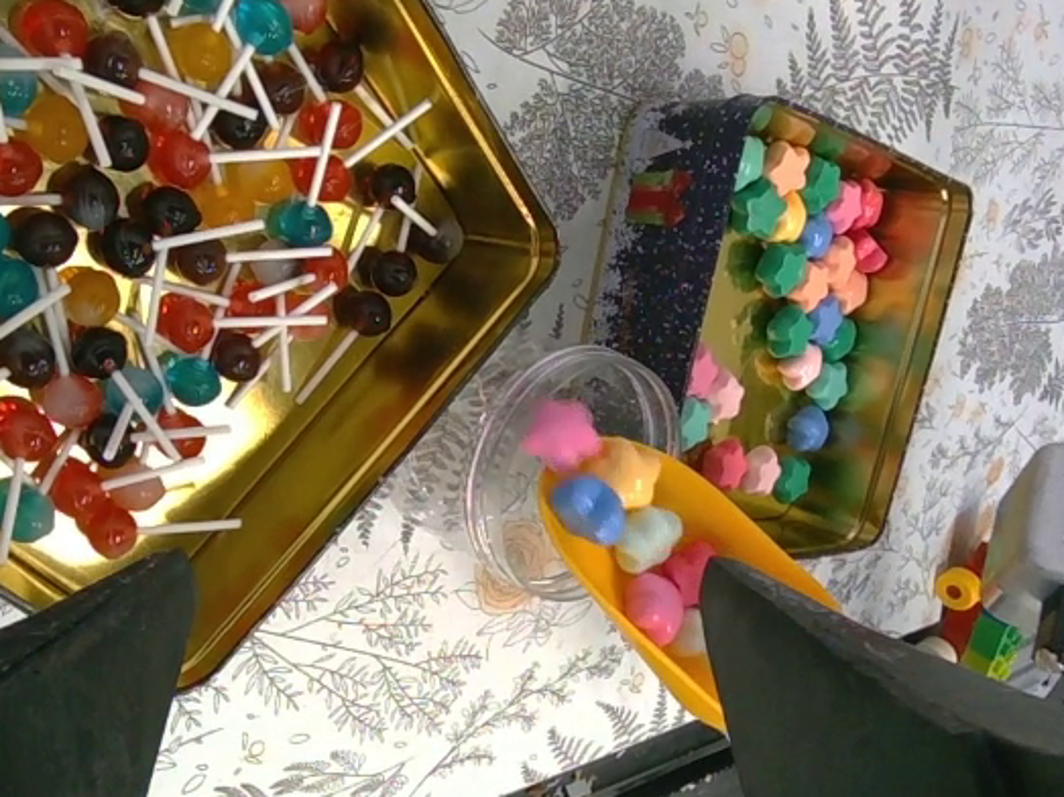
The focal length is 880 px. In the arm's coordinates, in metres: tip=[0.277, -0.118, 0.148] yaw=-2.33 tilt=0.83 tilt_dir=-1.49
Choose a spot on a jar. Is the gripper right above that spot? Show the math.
Jar: at (588, 375)
Going straight down, the gripper lands at: (200, 436)
Offset right in the image ≈ 0.130 m
Offset up in the image ≈ 0.004 m
Image right, in the arm's axes = (cos(yaw), sin(yaw)) = (cos(-2.33), sin(-2.33)) = (-0.688, -0.725)
Image up, in the arm's axes = (-sin(yaw), cos(yaw)) = (0.725, -0.688)
Move = offset right · image right + offset up · image up = 0.130 · (-0.688, -0.725) + 0.004 · (0.725, -0.688) = (-0.087, -0.097) m
Target = tip + move = (0.277, -0.118) + (-0.087, -0.097) = (0.190, -0.215) m
Distance to move = √((-0.087)² + (-0.097)²) = 0.130 m
Lined up (within 0.02 m)? 0.130 ≥ 0.02, so no
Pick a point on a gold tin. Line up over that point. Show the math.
Gold tin: at (300, 460)
Going straight down, the gripper lands at: (200, 436)
Offset right in the image ≈ 0.036 m
Offset up in the image ≈ -0.016 m
Image right, in the arm's axes = (cos(yaw), sin(yaw)) = (cos(-2.33), sin(-2.33)) = (-0.688, -0.725)
Image up, in the arm's axes = (-sin(yaw), cos(yaw)) = (0.725, -0.688)
Move = offset right · image right + offset up · image up = 0.036 · (-0.688, -0.725) + (-0.016) · (0.725, -0.688) = (-0.036, -0.015) m
Target = tip + move = (0.277, -0.118) + (-0.036, -0.015) = (0.241, -0.133) m
Distance to move = √((-0.036)² + (-0.015)²) = 0.039 m
Lined up before moving (within 0.02 m)? 0.039 ≥ 0.02, so no
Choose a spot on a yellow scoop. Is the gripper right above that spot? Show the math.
Yellow scoop: at (715, 525)
Going straight down, the gripper lands at: (200, 436)
Offset right in the image ≈ 0.139 m
Offset up in the image ≈ -0.036 m
Image right, in the arm's axes = (cos(yaw), sin(yaw)) = (cos(-2.33), sin(-2.33)) = (-0.688, -0.725)
Image up, in the arm's axes = (-sin(yaw), cos(yaw)) = (0.725, -0.688)
Move = offset right · image right + offset up · image up = 0.139 · (-0.688, -0.725) + (-0.036) · (0.725, -0.688) = (-0.122, -0.076) m
Target = tip + move = (0.277, -0.118) + (-0.122, -0.076) = (0.155, -0.194) m
Distance to move = √((-0.122)² + (-0.076)²) = 0.144 m
Lined up (within 0.02 m)? 0.144 ≥ 0.02, so no
